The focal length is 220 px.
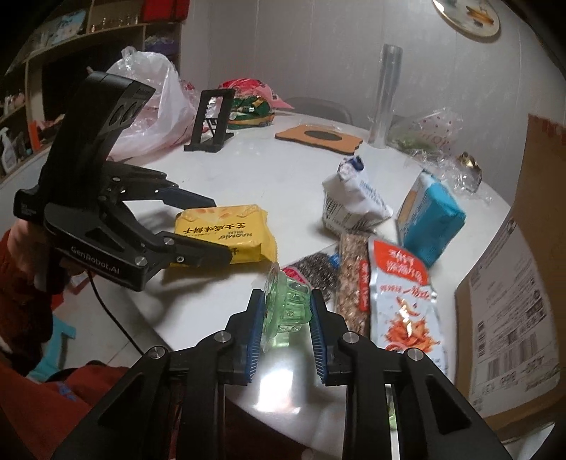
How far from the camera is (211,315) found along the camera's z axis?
0.145 meters

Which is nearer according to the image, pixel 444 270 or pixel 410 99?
pixel 444 270

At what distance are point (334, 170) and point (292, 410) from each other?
34.1cm

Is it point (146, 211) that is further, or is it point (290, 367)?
point (146, 211)

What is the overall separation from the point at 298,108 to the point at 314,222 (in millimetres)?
919

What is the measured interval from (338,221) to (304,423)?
17.0 cm

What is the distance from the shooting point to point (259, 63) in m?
1.053

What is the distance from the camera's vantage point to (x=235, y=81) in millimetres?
639

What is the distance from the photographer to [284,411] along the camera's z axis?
0.099 m

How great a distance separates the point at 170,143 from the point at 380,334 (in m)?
0.490

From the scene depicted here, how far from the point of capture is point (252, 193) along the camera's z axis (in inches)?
10.74

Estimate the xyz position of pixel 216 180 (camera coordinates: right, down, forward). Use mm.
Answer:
(-95, -88, 295)

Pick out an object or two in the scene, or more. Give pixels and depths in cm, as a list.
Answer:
- green jelly cup [287, 308]: 11.4 cm

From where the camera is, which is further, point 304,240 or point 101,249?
point 304,240

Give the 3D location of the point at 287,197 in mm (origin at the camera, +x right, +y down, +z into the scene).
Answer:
(7, -54, 269)

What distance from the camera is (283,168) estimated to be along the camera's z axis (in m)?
0.336

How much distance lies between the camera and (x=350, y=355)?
0.071m

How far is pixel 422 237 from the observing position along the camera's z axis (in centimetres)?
17.5
